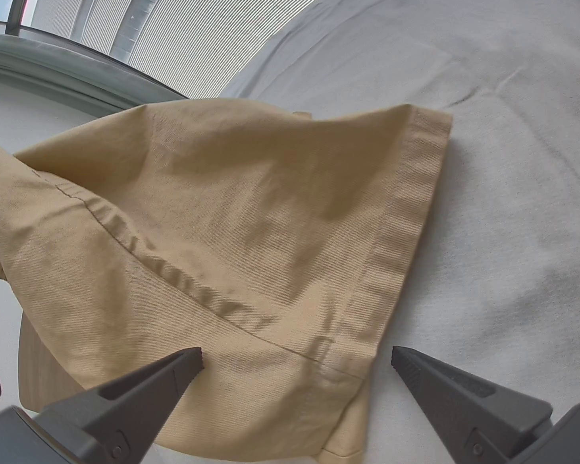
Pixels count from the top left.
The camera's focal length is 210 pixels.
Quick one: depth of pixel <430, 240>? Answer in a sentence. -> Pixel <430, 240> sits about 91mm away.
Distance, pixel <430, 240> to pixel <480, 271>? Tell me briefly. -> About 29mm, straight-line.
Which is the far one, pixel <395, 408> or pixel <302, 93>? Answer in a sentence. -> Pixel <302, 93> lies farther out.
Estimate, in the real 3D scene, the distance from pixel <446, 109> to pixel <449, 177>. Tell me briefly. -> Straight line: 52mm.
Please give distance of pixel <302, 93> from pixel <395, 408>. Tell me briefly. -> Approximately 315mm.
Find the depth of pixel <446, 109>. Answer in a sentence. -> Pixel <446, 109> sits about 100mm away.
